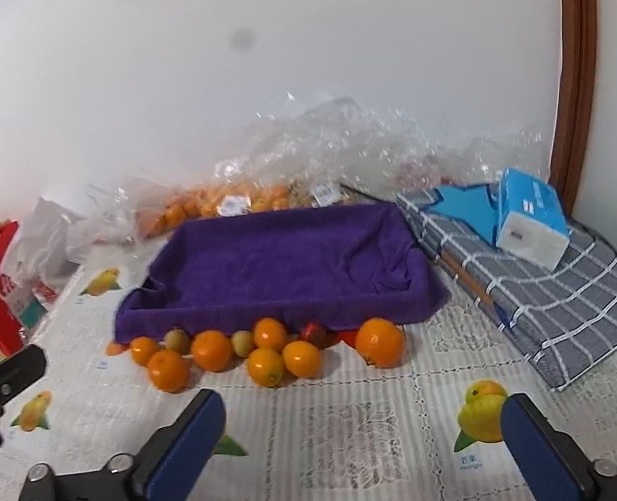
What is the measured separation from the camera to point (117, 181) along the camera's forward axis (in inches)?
25.88

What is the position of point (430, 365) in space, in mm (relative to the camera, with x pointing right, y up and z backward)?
(107, -101, -273)

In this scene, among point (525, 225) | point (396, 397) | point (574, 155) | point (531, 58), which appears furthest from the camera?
point (574, 155)

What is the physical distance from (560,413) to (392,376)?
15.6cm

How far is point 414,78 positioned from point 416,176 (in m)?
0.192

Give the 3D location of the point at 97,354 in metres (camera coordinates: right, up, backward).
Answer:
(-0.265, -0.113, -0.340)

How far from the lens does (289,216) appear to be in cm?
48.8

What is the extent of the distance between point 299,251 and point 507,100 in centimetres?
49.4

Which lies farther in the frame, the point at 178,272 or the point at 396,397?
the point at 178,272

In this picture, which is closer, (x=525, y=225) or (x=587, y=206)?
(x=525, y=225)

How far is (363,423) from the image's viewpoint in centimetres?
23.6

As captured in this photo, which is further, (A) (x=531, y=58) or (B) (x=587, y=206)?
(B) (x=587, y=206)

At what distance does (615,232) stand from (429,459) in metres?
0.576

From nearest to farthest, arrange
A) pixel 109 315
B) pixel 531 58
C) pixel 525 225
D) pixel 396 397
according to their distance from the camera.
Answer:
pixel 396 397, pixel 525 225, pixel 109 315, pixel 531 58

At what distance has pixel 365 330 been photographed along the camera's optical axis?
278 mm

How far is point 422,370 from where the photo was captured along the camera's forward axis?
26.9 centimetres

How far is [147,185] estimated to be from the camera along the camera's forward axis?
1.700 ft

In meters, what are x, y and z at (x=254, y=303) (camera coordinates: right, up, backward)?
(-0.053, -0.050, -0.319)

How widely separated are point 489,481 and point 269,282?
0.313 m

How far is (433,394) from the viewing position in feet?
0.808

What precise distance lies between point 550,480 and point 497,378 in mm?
221

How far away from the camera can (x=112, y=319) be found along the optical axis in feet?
1.285

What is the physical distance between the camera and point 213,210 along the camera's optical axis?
0.578 meters
